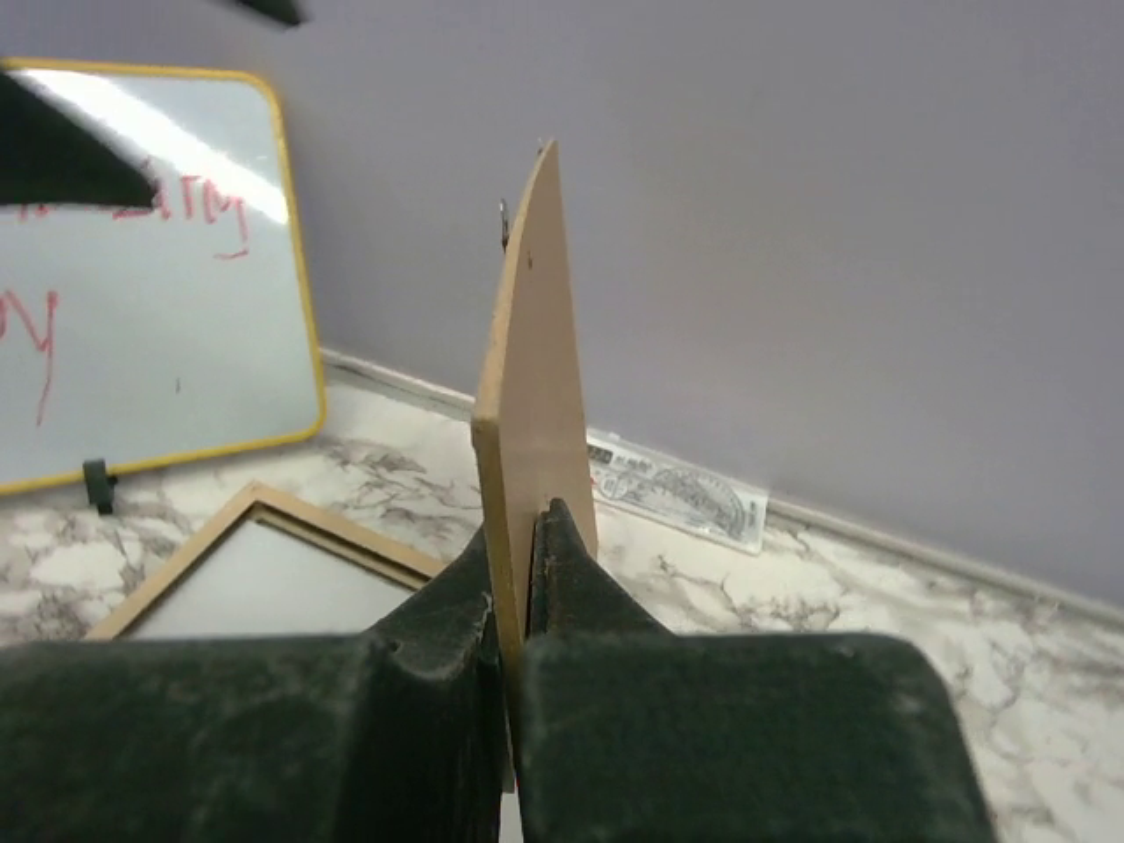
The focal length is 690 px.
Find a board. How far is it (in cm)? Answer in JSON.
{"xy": [158, 329], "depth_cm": 49.9}
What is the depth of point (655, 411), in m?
0.61
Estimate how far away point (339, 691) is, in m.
0.03
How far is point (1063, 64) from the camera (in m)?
0.38
